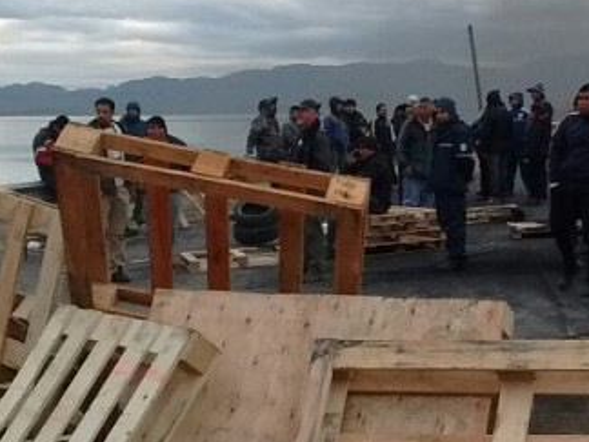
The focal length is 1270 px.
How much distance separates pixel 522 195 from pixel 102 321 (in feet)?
58.5

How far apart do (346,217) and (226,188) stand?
631mm

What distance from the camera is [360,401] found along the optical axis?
5.18m

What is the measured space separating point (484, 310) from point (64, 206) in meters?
2.37

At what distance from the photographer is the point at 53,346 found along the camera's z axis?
235 inches

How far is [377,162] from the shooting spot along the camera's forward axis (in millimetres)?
14466

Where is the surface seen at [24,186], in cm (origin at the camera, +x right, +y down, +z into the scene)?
(-392, -50, 1920)

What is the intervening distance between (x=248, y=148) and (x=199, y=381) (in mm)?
12048

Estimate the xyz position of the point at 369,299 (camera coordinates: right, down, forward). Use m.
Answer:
(0.34, 0.35, 5.67)

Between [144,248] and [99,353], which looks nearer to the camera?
[99,353]

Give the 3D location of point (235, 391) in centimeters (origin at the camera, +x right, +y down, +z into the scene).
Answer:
(-25, 75, 562)

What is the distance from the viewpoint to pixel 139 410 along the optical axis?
5.26 metres

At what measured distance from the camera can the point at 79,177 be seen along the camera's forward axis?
265 inches

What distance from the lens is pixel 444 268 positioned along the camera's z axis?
14.0 m

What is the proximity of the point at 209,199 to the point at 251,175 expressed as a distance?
0.41 m

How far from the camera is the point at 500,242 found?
52.4 feet

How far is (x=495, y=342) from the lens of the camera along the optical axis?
501 cm

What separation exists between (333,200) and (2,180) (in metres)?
17.0

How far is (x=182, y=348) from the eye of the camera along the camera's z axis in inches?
212
